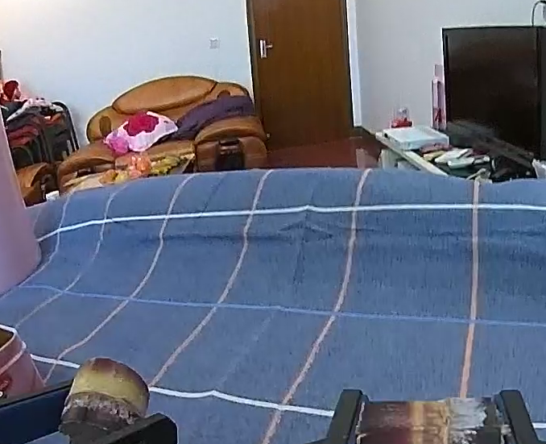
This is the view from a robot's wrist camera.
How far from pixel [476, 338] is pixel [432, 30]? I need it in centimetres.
approx 256.7cm

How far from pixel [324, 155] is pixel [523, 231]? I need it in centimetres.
approx 378.6cm

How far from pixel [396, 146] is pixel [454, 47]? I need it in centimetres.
approx 50.6cm

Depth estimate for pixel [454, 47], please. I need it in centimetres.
Looks like 185.0cm.

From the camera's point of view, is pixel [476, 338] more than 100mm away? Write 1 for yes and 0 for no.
1

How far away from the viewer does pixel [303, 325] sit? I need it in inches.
Close to 12.1in.

